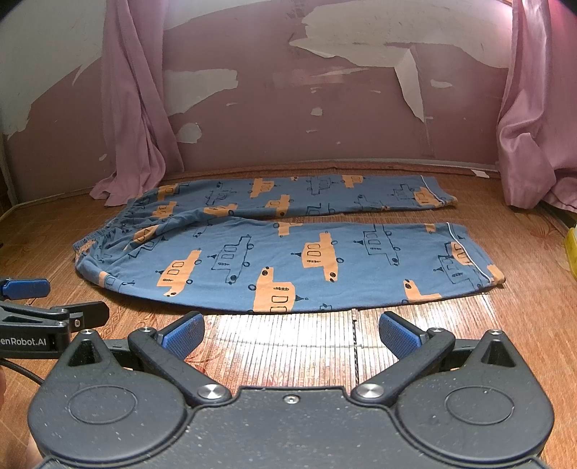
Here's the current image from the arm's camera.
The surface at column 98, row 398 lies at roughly 4cm from the camera.
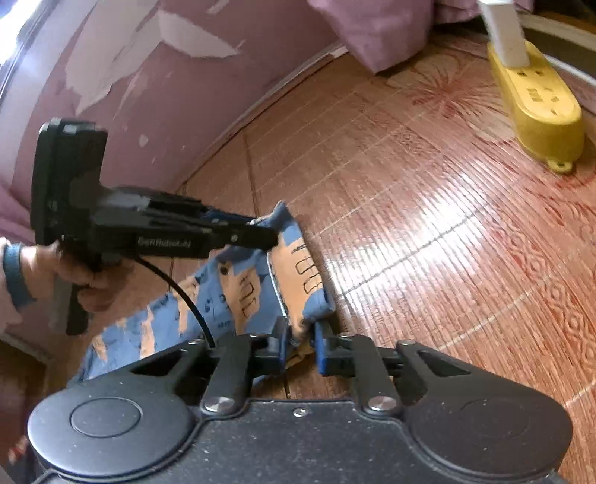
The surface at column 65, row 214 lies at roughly 13cm from the camera.
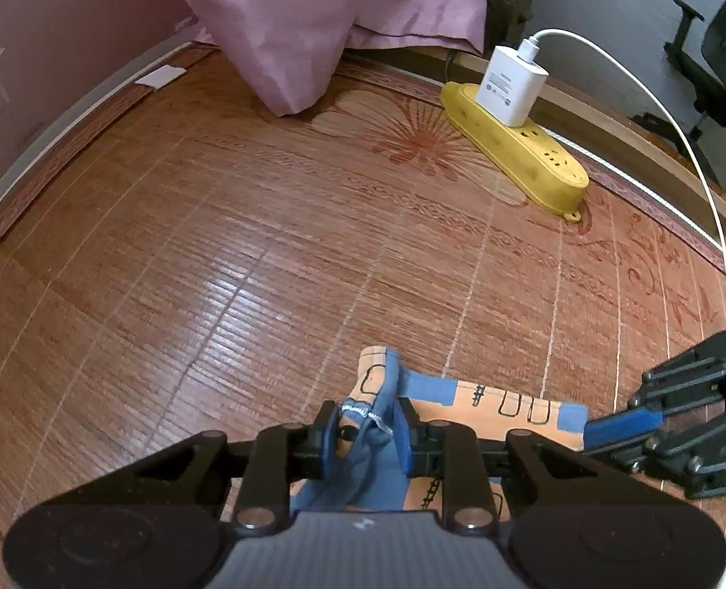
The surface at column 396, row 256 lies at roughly 23cm from the camera.
